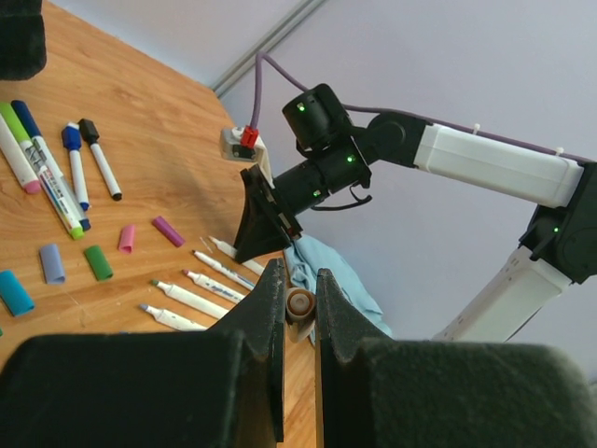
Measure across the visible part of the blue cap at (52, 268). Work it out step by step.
Actual span ≈ 3.1 cm
Edge pixels: (47, 244), (56, 283)
Apparent span = √((56 - 47)² + (283 - 244)²) = 40 px
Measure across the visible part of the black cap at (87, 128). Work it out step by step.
Actual span ≈ 3.1 cm
Edge pixels: (82, 118), (94, 142)
Apparent span = √((94 - 82)² + (142 - 118)²) = 27 px
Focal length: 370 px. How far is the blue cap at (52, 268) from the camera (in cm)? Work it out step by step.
Distance from the camera = focal length × actual span / apparent span = 370 × 3.1 / 40 = 28.7 cm
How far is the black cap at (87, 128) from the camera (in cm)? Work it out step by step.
Distance from the camera = focal length × actual span / apparent span = 370 × 3.1 / 27 = 42.5 cm
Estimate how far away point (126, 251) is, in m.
0.350
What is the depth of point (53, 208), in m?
0.312
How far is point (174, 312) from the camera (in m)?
0.357
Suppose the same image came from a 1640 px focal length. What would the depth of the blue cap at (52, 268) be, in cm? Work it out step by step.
Distance from the camera = focal length × actual span / apparent span = 1640 × 3.1 / 40 = 127.1 cm
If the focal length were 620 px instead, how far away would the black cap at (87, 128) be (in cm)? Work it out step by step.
Distance from the camera = focal length × actual span / apparent span = 620 × 3.1 / 27 = 71.2 cm
